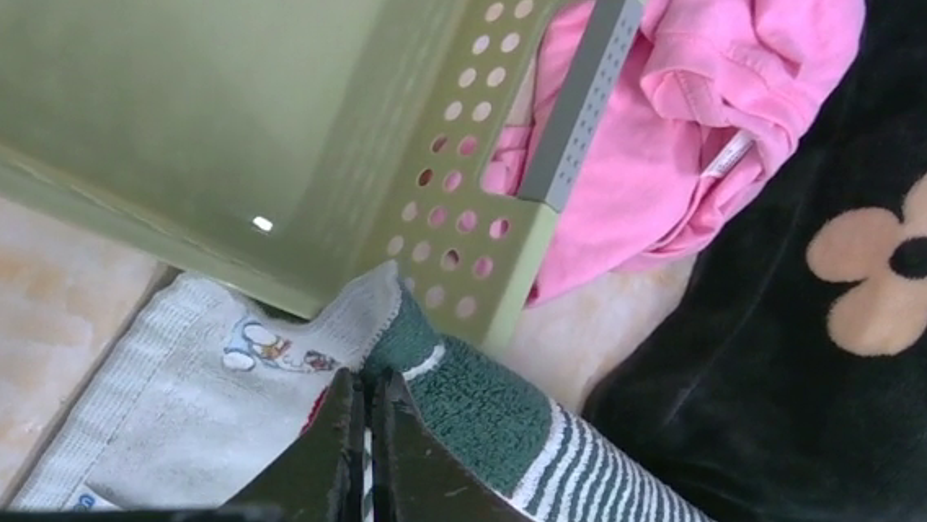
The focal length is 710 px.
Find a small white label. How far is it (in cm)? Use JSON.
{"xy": [731, 154], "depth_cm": 33.5}
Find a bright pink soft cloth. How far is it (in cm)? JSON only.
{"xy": [741, 56], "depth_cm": 30.8}
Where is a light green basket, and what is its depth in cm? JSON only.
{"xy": [217, 77], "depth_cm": 24.7}
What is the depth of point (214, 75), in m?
0.246
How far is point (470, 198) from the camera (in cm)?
25.8
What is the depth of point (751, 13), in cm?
30.6
